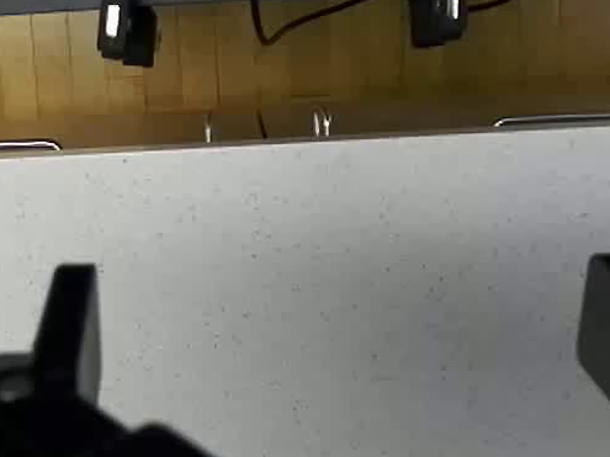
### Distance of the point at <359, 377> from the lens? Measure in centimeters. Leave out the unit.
61

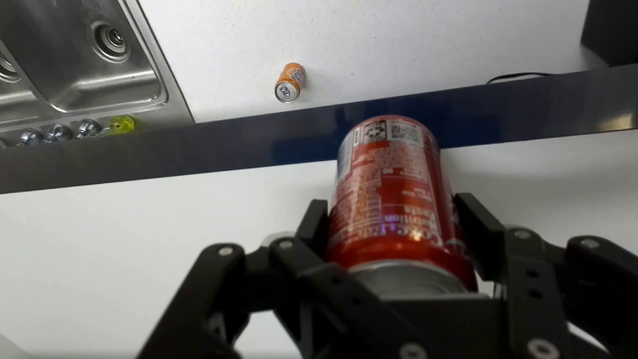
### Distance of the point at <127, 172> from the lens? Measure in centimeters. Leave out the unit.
25

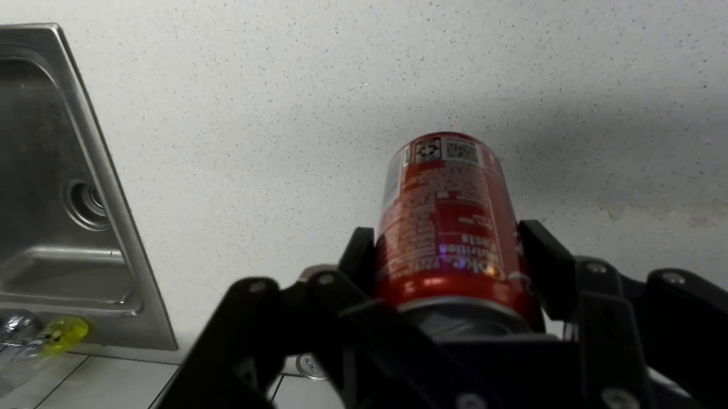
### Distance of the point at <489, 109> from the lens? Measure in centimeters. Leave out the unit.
46

